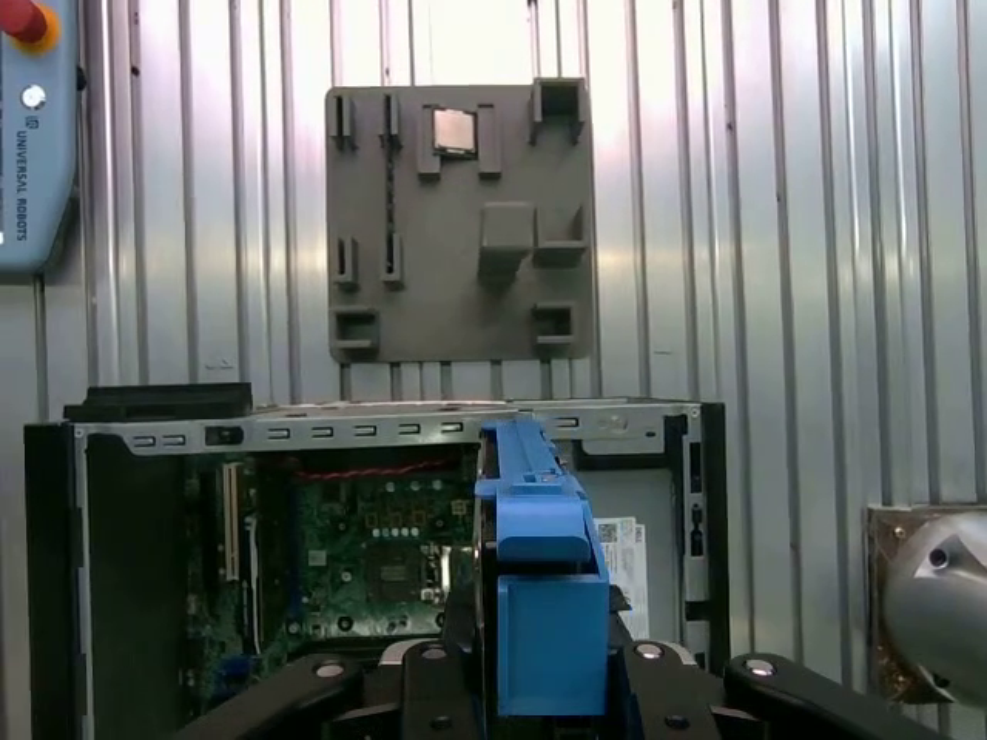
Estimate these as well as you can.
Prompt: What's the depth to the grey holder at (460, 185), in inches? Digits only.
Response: 19.0

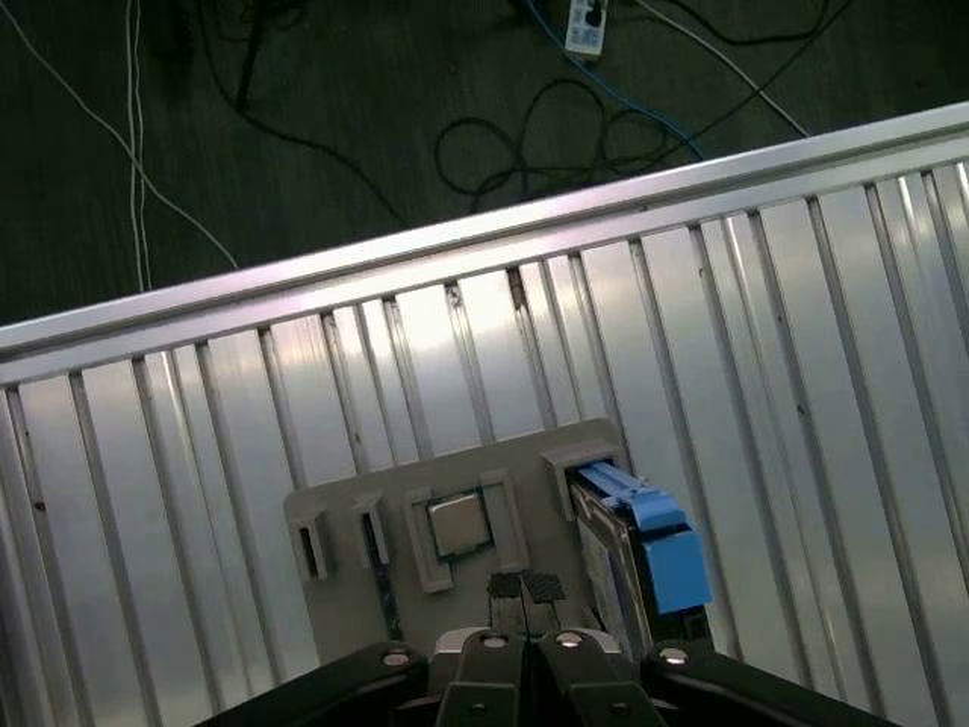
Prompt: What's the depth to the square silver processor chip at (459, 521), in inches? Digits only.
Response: 14.0

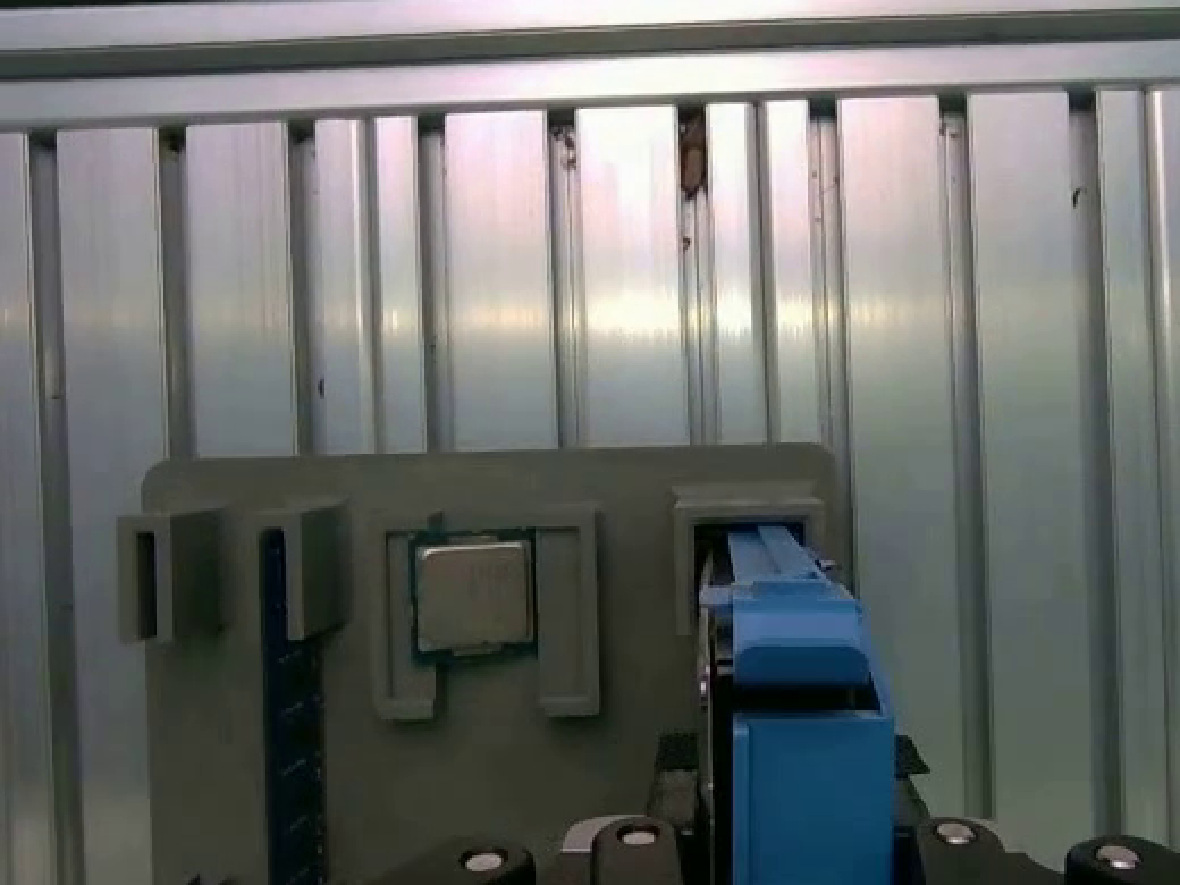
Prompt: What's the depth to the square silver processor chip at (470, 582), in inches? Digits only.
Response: 10.1

